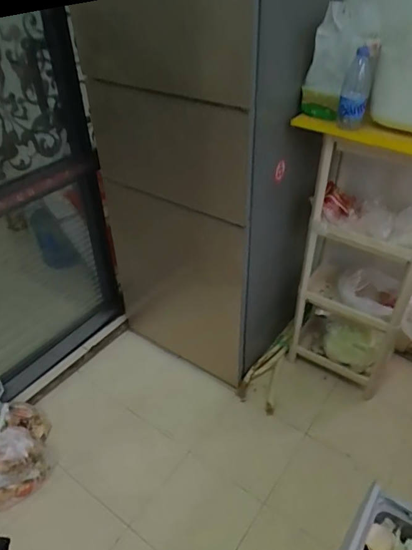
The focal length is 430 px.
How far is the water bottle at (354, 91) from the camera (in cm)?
172.8
